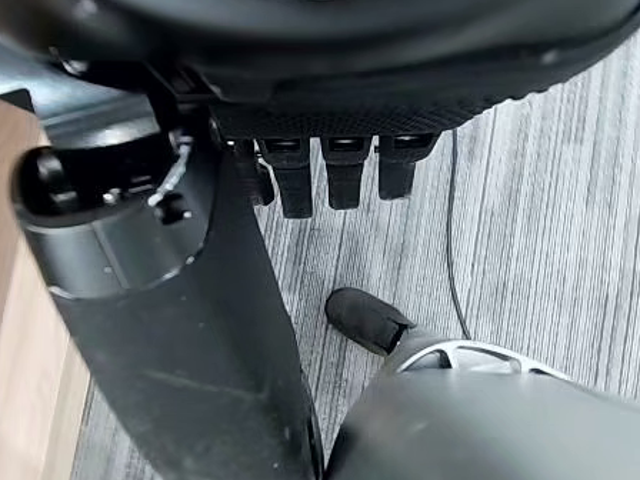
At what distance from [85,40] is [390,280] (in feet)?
1.788

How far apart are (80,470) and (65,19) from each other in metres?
0.721

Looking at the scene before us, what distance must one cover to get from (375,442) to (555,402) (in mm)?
47

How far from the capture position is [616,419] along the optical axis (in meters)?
0.091

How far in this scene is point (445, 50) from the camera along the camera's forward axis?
5.3 cm

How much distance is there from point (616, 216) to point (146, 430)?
623 millimetres

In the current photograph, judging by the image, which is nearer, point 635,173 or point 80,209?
point 80,209

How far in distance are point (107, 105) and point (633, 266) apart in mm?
639

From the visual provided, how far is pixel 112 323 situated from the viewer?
6.5cm

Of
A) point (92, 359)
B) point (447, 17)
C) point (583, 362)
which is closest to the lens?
point (447, 17)

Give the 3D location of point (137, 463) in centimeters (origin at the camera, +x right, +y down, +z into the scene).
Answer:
(-25.4, 31.0, 58.7)

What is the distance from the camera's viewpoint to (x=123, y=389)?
74 mm

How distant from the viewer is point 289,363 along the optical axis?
0.302ft

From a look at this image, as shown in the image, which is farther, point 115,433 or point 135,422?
point 115,433

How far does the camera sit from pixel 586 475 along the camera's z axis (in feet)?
0.224

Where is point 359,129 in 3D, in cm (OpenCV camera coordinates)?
(0.7, -1.9, 7.7)

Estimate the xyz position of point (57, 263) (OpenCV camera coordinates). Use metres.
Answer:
(-0.037, 0.003, 0.059)

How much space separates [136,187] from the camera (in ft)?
0.218

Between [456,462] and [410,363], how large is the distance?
104 mm

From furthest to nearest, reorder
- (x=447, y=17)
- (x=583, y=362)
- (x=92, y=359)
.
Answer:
(x=583, y=362) > (x=92, y=359) > (x=447, y=17)

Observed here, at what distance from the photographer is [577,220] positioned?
0.561 meters

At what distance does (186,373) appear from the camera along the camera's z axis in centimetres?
7.3
